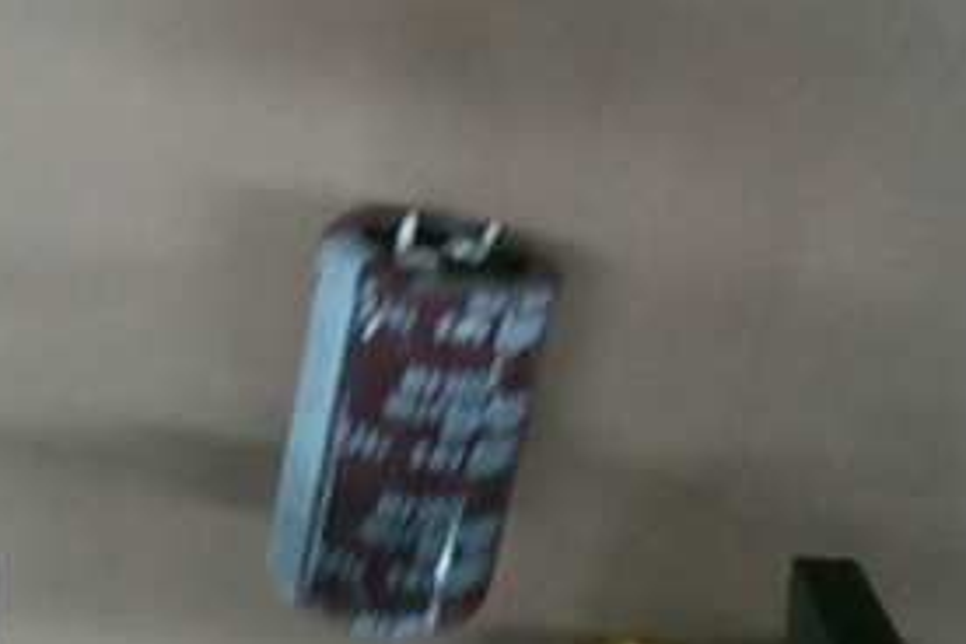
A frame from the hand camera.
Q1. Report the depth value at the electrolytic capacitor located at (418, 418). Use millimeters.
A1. 160 millimeters.

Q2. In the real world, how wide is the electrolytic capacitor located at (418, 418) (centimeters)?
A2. 3 centimeters.

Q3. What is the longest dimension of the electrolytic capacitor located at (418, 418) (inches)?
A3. 2 inches.

